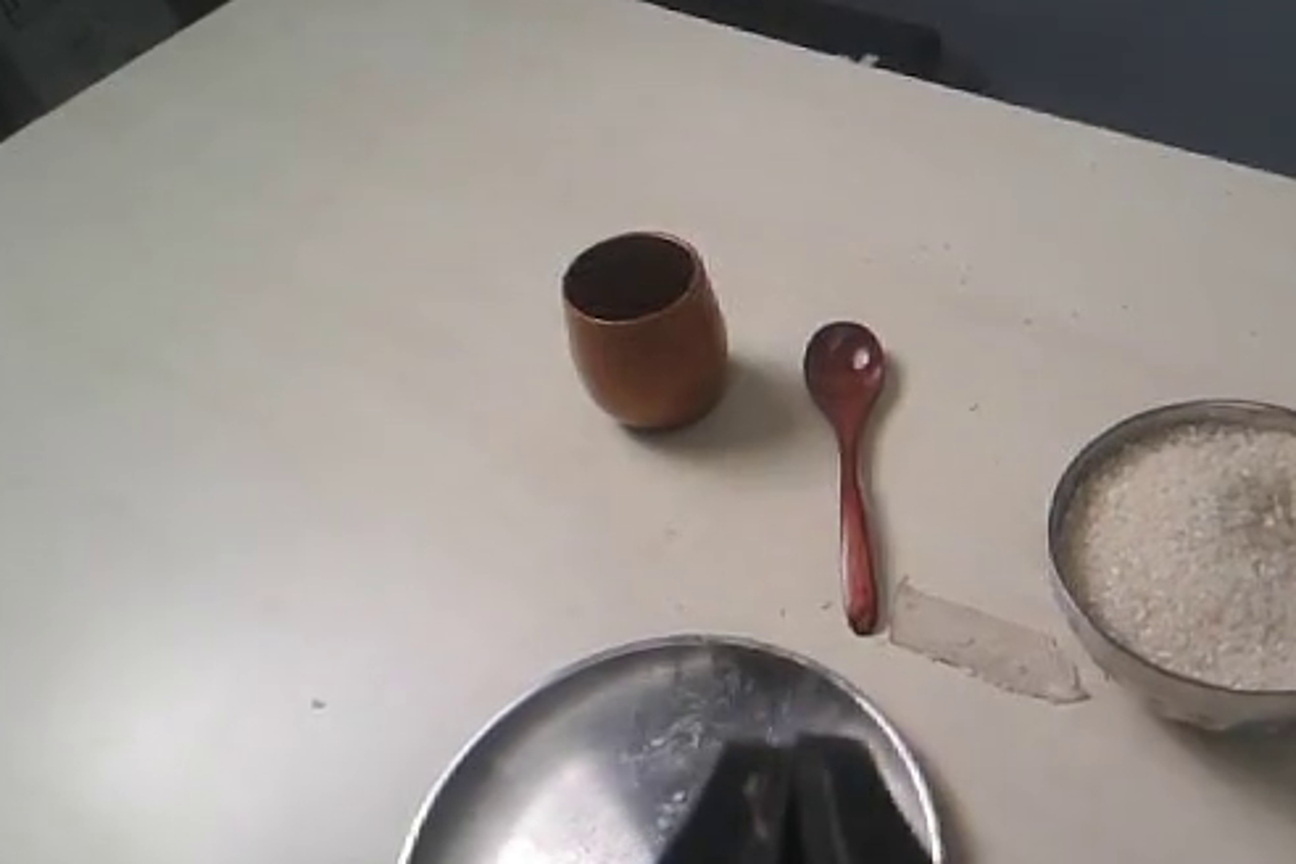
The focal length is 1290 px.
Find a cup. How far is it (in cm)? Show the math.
Location: (644, 325)
Opposite edges: (626, 233), (665, 427)
Apparent size = √((665 - 626)² + (427 - 233)²) = 198 px
True size ≈ 9.7 cm
Depth = focal length × true size / apparent size = 1290 × 9.7 / 198 = 63.2 cm
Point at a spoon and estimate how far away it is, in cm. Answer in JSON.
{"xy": [844, 354], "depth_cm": 64.5}
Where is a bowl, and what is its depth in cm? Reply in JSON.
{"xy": [1178, 696], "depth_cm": 45.1}
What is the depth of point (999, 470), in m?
0.599
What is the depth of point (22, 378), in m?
0.730
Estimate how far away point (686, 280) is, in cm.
61.5
